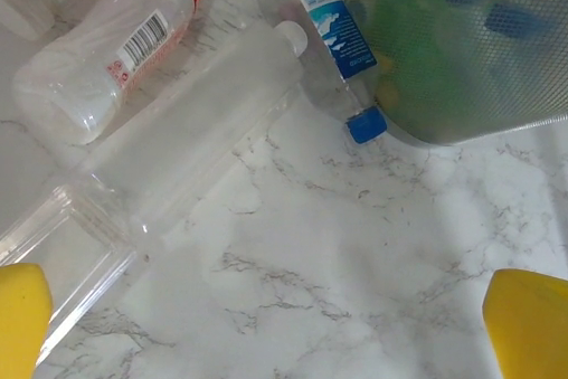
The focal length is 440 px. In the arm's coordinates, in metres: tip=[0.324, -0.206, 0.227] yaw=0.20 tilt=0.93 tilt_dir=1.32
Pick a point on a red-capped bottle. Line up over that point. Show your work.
Red-capped bottle: pixel (119, 55)
Where the gripper would land: (95, 282)
Gap right in the image ≈ -0.012 m, after correcting for the viewing angle (in raw pixels, the point is right of the landing spot)
Gap up in the image ≈ 0.128 m
Image right, in the arm's axes = (cos(yaw), sin(yaw)) = (cos(0.20), sin(0.20)) = (0.980, 0.199)
Image up, in the arm's axes = (-sin(yaw), cos(yaw)) = (-0.199, 0.980)
Move = gap right × image right + gap up × image up = -0.012 × (0.980, 0.199) + 0.128 × (-0.199, 0.980) = (-0.037, 0.123) m
Goal = tip + move = (0.324, -0.206) + (-0.037, 0.123) = (0.287, -0.083) m
Length of the move = √((-0.037)² + 0.123²) = 0.128 m
Already lined up (within 0.02 m)? 0.128 ≥ 0.02, so no
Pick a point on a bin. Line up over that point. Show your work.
Bin: pixel (488, 10)
Where the gripper would land: (95, 282)
Gap right in the image ≈ 0.207 m
Gap up in the image ≈ 0.179 m
Image right, in the arm's axes = (cos(yaw), sin(yaw)) = (cos(0.20), sin(0.20)) = (0.980, 0.199)
Image up, in the arm's axes = (-sin(yaw), cos(yaw)) = (-0.199, 0.980)
Move = gap right × image right + gap up × image up = 0.207 × (0.980, 0.199) + 0.179 × (-0.199, 0.980) = (0.167, 0.217) m
Goal = tip + move = (0.324, -0.206) + (0.167, 0.217) = (0.491, 0.011) m
Length of the move = √(0.167² + 0.217²) = 0.274 m
Already lined up (within 0.02 m)? 0.274 ≥ 0.02, so no
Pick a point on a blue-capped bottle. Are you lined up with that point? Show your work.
Blue-capped bottle: pixel (337, 44)
Where the gripper would land: (95, 282)
Gap right in the image ≈ 0.153 m
Gap up in the image ≈ 0.185 m
Image right, in the arm's axes = (cos(yaw), sin(yaw)) = (cos(0.20), sin(0.20)) = (0.980, 0.199)
Image up, in the arm's axes = (-sin(yaw), cos(yaw)) = (-0.199, 0.980)
Move = gap right × image right + gap up × image up = 0.153 × (0.980, 0.199) + 0.185 × (-0.199, 0.980) = (0.113, 0.212) m
Goal = tip + move = (0.324, -0.206) + (0.113, 0.212) = (0.437, 0.006) m
Length of the move = √(0.113² + 0.212²) = 0.240 m
Lined up (within 0.02 m)? 0.240 ≥ 0.02, so no
